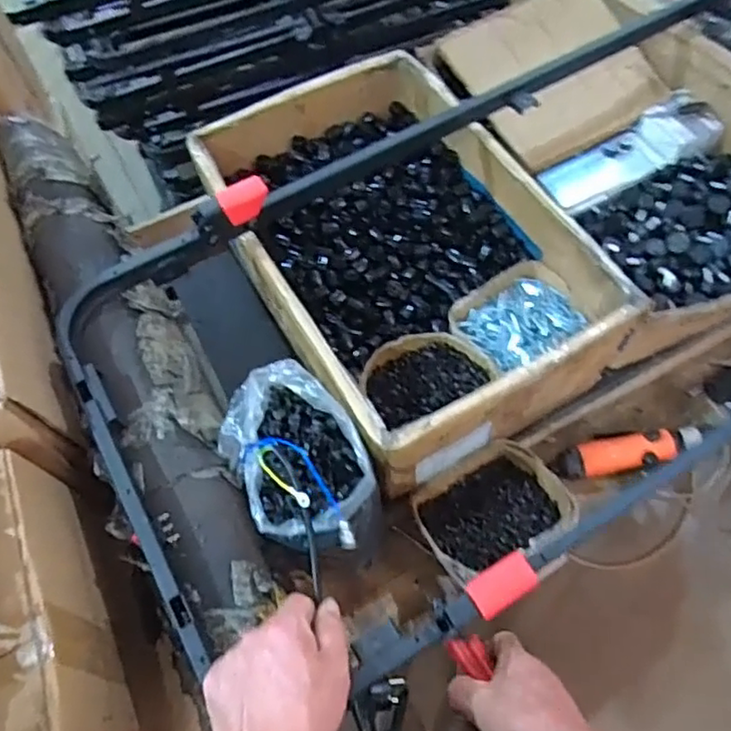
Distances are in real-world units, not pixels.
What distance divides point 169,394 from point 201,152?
343 mm

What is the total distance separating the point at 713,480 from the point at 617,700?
0.51m

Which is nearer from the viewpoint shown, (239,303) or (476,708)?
(476,708)

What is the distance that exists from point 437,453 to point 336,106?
1.759 ft

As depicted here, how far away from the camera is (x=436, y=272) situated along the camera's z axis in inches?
34.61

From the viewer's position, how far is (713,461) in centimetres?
142.7

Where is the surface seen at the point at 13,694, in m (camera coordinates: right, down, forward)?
(-0.267, 0.250, 0.474)

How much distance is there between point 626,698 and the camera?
1280 millimetres

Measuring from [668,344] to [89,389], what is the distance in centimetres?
70.8

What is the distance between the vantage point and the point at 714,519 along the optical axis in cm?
134.5

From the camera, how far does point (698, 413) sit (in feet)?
2.84

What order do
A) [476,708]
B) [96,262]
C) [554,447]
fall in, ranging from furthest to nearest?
1. [554,447]
2. [96,262]
3. [476,708]

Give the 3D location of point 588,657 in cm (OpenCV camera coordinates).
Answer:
(47.5, 62.3, 133.1)

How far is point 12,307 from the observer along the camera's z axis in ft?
2.12

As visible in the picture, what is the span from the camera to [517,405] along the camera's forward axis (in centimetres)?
70.9

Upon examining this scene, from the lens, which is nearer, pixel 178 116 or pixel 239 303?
pixel 239 303

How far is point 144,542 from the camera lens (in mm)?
546

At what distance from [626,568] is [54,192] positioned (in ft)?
4.29

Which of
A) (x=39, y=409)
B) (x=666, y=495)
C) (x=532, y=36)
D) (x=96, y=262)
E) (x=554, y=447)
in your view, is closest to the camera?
(x=39, y=409)

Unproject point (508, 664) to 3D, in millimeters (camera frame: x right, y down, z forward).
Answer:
(130, 271, 567)

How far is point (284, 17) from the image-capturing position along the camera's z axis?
1.36m

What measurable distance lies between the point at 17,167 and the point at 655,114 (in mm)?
887

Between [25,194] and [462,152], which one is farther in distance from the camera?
[462,152]
